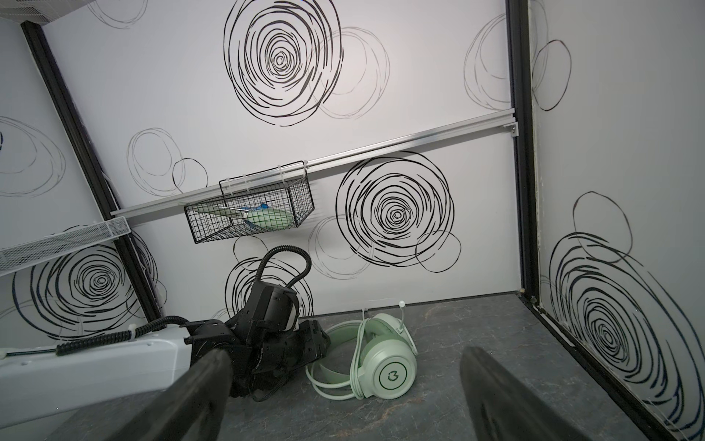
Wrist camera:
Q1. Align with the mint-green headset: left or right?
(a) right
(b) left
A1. (a) right

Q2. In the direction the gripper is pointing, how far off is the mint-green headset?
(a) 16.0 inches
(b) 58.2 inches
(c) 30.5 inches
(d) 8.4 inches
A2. (d) 8.4 inches

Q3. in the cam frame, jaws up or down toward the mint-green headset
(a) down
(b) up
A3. (a) down

